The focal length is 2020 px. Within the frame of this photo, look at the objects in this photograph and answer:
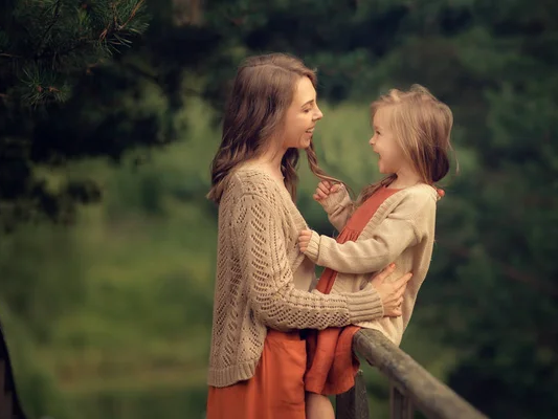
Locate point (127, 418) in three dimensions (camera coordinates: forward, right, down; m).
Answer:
(13.76, -1.04, 1.43)

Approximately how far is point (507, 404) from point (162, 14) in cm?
489

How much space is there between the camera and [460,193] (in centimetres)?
1433

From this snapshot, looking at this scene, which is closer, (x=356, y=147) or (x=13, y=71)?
(x=13, y=71)

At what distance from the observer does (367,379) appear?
1401 centimetres

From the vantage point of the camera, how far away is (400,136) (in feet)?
14.8

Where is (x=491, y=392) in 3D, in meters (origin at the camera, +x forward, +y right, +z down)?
(14.32, 1.51, 1.30)

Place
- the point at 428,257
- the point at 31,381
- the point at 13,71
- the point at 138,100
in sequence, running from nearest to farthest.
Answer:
the point at 428,257 → the point at 13,71 → the point at 138,100 → the point at 31,381

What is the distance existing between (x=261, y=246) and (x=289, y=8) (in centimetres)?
698

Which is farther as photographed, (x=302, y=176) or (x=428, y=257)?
(x=302, y=176)

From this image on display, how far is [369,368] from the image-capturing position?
14.0 meters

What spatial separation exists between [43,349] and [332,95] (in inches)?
114

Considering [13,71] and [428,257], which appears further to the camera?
[13,71]

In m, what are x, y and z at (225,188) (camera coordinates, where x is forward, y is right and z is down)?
(4.52, -0.12, -0.05)

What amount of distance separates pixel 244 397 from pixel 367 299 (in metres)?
0.36

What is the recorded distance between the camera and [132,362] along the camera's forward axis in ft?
45.4

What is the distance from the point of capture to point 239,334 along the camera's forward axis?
445cm

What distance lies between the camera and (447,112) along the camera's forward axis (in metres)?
4.64

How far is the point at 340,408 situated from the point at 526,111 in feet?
31.3

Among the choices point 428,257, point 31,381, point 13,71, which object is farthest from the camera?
point 31,381

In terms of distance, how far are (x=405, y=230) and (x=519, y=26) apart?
10723 millimetres

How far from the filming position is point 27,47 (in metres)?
6.02

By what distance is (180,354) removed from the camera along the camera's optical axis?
13.9 meters
